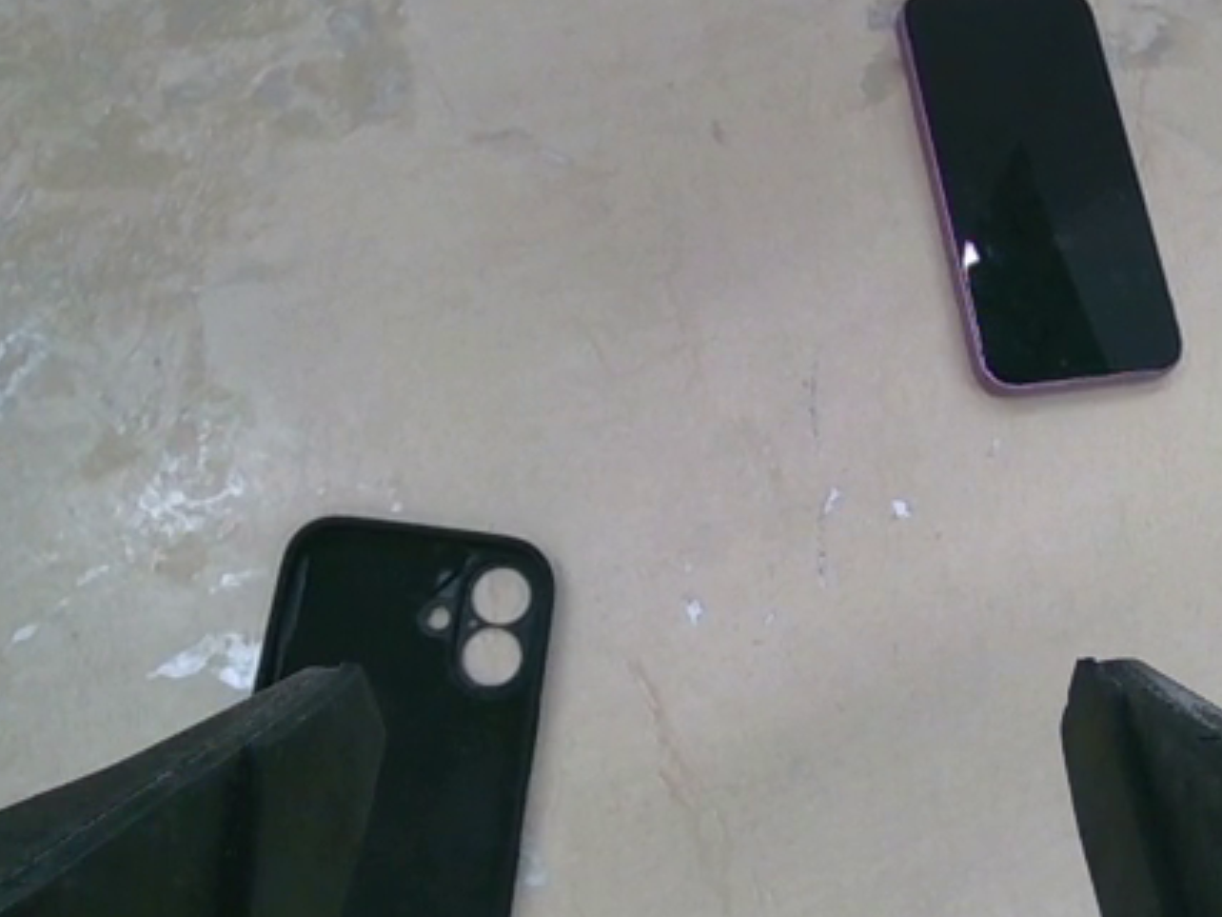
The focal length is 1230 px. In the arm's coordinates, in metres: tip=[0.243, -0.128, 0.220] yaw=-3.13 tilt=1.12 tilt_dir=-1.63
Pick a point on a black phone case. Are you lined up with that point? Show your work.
Black phone case: at (372, 569)
Where the gripper would land if lowered vertically: (655, 773)
Gap right in the image ≈ -0.082 m
Gap up in the image ≈ 0.055 m
Image right, in the arm's axes = (cos(yaw), sin(yaw)) = (cos(-3.13), sin(-3.13)) = (-1.000, -0.012)
Image up, in the arm's axes = (-sin(yaw), cos(yaw)) = (0.012, -1.000)
Move = gap right · image right + gap up · image up = -0.082 · (-1.000, -0.012) + 0.055 · (0.012, -1.000) = (0.083, -0.054) m
Goal = tip + move = (0.243, -0.128) + (0.083, -0.054) = (0.326, -0.182) m
Length of the move = √(0.083² + (-0.054)²) = 0.099 m
Lined up (within 0.02 m)? 0.099 ≥ 0.02, so no
